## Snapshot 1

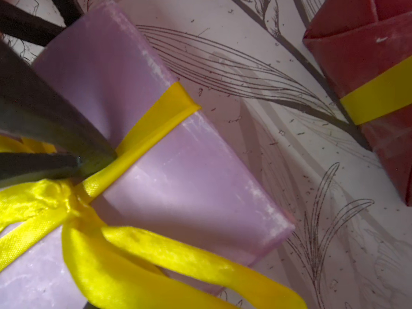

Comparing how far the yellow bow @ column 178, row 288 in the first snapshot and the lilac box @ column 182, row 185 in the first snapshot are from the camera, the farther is the lilac box.
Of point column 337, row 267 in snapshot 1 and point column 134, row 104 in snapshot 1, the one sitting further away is point column 337, row 267 in snapshot 1.
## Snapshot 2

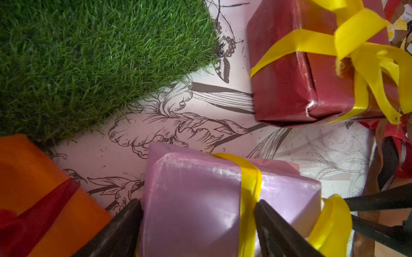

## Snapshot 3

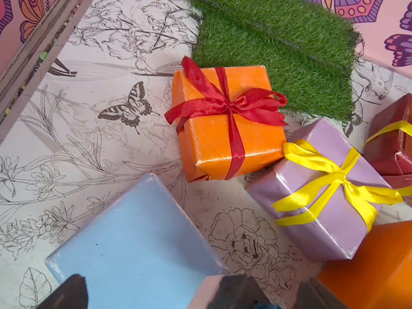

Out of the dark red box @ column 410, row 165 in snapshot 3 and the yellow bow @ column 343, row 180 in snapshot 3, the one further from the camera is the dark red box.
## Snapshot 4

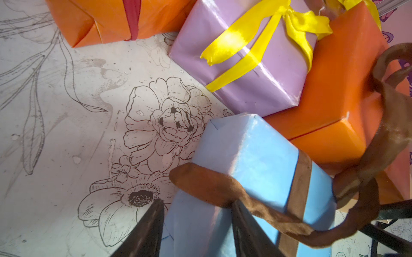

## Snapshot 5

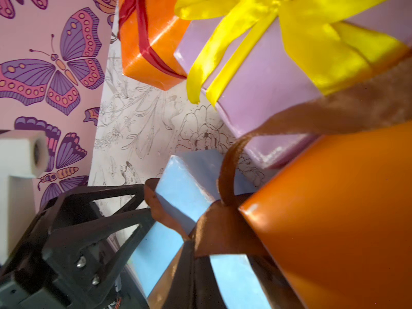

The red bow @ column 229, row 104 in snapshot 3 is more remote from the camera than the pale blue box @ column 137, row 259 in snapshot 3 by 0.08 meters.
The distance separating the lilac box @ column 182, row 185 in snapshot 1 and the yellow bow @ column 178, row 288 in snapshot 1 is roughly 0.04 meters.
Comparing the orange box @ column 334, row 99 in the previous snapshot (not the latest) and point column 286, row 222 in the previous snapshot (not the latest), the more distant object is the orange box @ column 334, row 99 in the previous snapshot (not the latest).
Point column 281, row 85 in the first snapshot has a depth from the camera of 0.21 meters.
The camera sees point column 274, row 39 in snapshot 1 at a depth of 0.22 meters.
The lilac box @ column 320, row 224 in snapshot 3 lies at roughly 0.30 meters from the camera.
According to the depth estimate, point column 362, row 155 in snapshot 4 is 0.12 meters from the camera.
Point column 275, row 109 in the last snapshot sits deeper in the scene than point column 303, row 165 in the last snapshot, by 0.04 meters.
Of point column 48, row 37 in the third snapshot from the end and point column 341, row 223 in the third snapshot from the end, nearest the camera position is point column 341, row 223 in the third snapshot from the end.
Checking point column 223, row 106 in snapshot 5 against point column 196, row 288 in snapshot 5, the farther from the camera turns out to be point column 223, row 106 in snapshot 5.
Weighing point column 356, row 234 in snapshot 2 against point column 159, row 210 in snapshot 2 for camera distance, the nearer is point column 159, row 210 in snapshot 2.
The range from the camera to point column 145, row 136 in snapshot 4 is 0.15 meters.
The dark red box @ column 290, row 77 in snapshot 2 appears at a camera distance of 0.13 meters.
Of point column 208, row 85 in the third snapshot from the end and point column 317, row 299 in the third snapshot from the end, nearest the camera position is point column 317, row 299 in the third snapshot from the end.
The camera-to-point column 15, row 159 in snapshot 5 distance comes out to 0.11 meters.
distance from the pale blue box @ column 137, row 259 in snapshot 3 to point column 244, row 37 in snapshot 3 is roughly 0.41 meters
